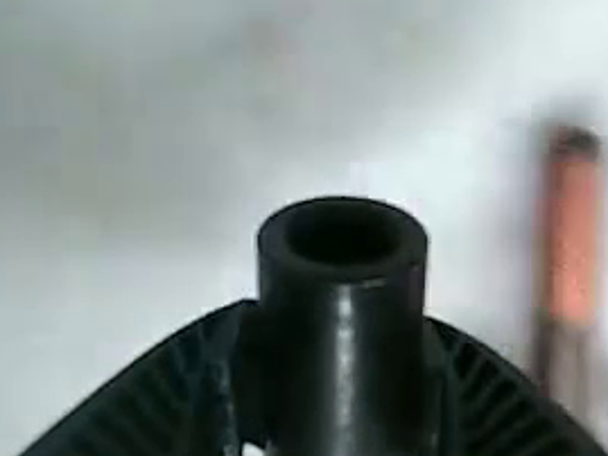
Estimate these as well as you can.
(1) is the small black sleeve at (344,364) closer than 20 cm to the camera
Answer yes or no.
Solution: yes
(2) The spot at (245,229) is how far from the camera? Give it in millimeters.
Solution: Close to 155 mm.
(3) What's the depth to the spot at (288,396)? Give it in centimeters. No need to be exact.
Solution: The camera is 13 cm from the spot at (288,396).
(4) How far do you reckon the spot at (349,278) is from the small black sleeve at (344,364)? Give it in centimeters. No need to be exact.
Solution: It comes to 1 cm.
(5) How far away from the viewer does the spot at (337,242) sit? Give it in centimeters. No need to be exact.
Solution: Its depth is about 13 cm.
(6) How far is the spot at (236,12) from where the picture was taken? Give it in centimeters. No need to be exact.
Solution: Close to 14 cm.
